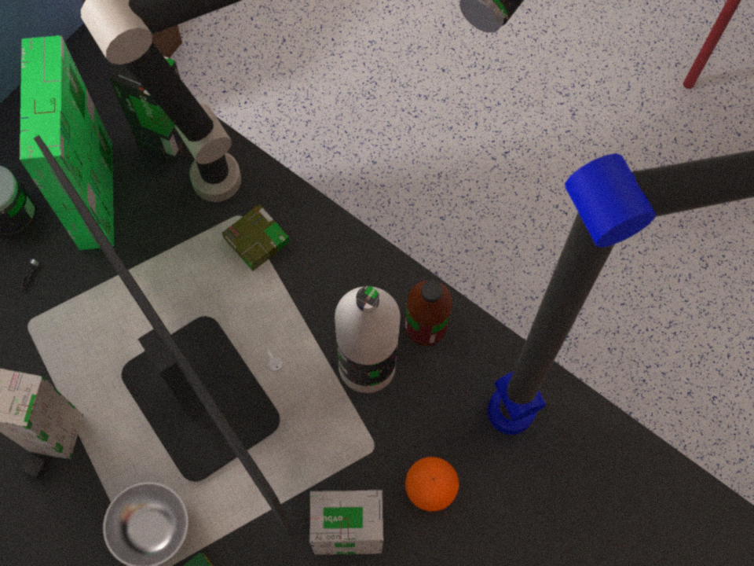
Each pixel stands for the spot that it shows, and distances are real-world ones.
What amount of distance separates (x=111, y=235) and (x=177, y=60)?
3.702ft

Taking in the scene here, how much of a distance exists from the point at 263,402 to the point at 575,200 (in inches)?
32.91

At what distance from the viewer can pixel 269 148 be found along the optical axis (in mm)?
2609

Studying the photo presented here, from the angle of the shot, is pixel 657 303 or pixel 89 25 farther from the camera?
pixel 657 303

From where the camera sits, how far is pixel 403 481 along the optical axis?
5.151ft

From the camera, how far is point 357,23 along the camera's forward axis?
2.740 metres

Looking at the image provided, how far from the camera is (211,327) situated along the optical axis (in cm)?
164.1

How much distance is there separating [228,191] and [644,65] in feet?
4.667

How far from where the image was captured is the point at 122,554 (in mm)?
1505

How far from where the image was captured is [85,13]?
125.7 cm

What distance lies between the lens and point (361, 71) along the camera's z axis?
2.689 metres

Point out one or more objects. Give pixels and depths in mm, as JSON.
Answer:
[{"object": "bottle", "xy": [367, 338], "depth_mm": 1387}, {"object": "box", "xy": [67, 137], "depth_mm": 1445}]

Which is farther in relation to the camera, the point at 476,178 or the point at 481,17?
the point at 476,178

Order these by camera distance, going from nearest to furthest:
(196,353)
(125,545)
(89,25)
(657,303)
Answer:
(89,25), (125,545), (196,353), (657,303)

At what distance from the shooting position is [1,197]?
5.268 ft

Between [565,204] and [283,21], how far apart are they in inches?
34.37

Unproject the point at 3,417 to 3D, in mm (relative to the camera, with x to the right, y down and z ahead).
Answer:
(-488, 175, 1376)

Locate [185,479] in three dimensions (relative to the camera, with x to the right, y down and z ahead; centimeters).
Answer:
(-28.5, 29.3, 156.7)
